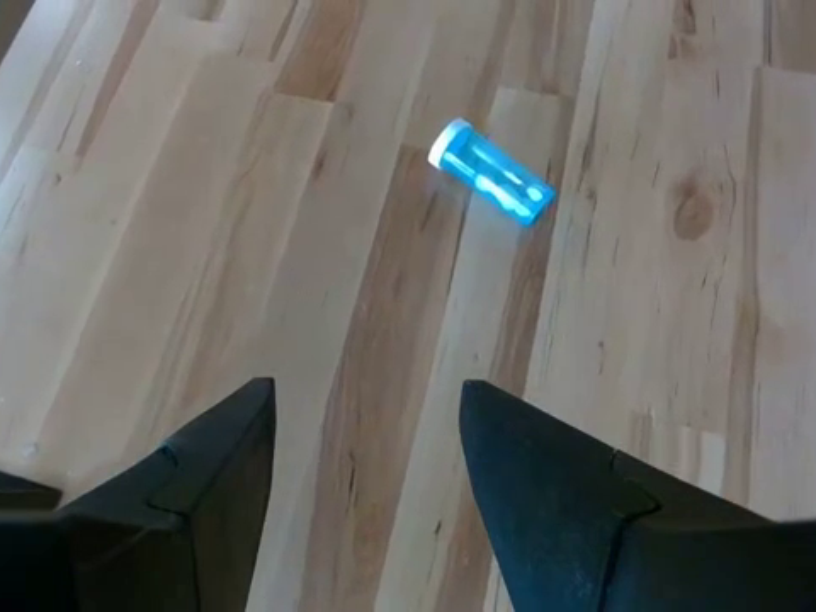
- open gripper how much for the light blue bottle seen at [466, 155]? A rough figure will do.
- The light blue bottle seen at [466, 155] is roughly 22 millimetres across.
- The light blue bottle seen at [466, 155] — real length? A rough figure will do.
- At its longest, the light blue bottle seen at [466, 155] measures roughly 63 millimetres.
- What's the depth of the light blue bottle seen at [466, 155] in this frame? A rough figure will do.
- The z-distance from the camera to the light blue bottle seen at [466, 155] is 280 millimetres.
